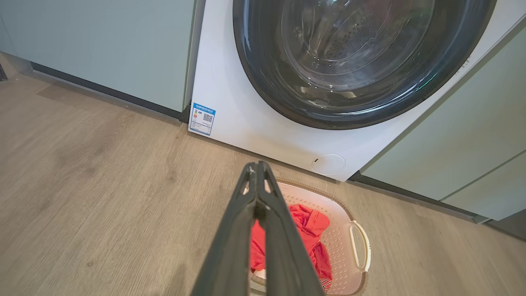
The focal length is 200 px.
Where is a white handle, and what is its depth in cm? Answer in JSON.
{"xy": [364, 267], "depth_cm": 41.0}
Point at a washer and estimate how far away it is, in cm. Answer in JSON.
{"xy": [324, 72], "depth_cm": 49.4}
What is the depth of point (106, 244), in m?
0.415
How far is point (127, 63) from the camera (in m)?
0.536
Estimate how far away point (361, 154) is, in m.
0.655
